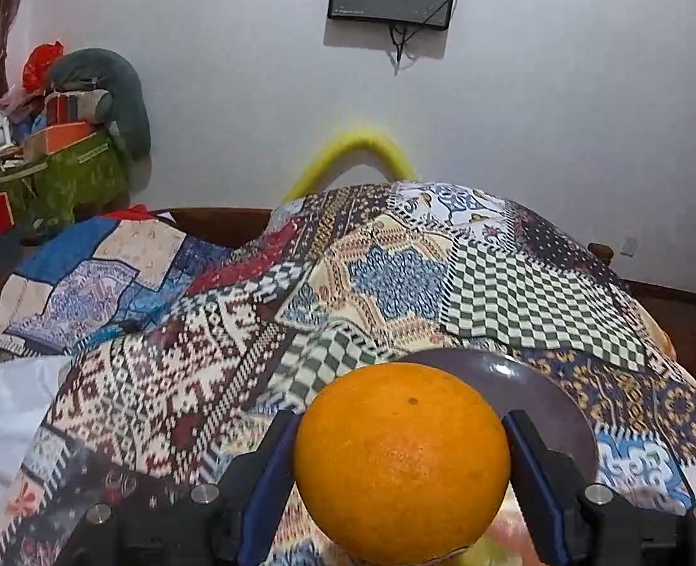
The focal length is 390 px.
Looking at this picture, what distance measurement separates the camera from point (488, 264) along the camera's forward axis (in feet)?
1.67

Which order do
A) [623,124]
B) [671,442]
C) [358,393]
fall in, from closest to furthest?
[358,393] < [671,442] < [623,124]

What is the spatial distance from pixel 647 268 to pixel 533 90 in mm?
1069

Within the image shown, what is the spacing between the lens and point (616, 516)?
2.08 inches

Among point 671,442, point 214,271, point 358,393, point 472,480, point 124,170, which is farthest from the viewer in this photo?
point 124,170

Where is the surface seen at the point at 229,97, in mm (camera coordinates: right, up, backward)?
(-457, 687, -1284)

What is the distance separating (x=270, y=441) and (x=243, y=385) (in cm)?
20.9

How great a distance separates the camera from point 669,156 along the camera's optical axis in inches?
46.33

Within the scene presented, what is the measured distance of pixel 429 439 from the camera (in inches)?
3.49

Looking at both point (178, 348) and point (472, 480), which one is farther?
point (178, 348)

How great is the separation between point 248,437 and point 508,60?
1.40 m

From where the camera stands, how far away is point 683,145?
3.705 ft

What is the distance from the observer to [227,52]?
46.88 inches

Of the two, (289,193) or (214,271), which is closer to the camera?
(214,271)

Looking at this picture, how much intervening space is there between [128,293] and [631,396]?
33.02 inches

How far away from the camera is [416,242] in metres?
0.52

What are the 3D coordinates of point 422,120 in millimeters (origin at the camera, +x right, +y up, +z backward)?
(249, 586, -1290)

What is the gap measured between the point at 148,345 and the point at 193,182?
4.388 feet

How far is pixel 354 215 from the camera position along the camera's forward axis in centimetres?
59.6

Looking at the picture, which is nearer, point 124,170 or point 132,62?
point 132,62

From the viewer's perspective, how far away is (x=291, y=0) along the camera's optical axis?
1081 mm

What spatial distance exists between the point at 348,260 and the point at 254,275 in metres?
0.14

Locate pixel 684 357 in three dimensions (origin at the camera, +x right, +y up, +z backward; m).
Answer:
(1.463, -0.297, -1.205)
